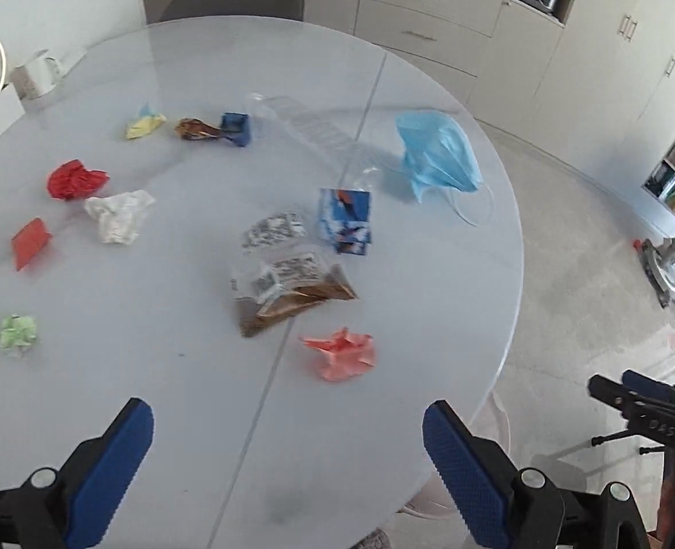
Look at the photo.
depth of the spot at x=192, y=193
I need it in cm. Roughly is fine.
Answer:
Relative to the camera, the spot at x=192, y=193 sits at a depth of 37 cm.
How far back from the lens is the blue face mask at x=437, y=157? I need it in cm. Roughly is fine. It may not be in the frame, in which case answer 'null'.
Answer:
The z-distance from the camera to the blue face mask at x=437, y=157 is 37 cm.
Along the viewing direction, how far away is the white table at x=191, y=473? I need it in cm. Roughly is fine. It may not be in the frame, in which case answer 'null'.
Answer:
From the viewpoint of this photo, the white table at x=191, y=473 is 22 cm away.
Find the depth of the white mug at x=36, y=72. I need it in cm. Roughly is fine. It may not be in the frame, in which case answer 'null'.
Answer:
From where the picture was taken, the white mug at x=36, y=72 is about 45 cm away.
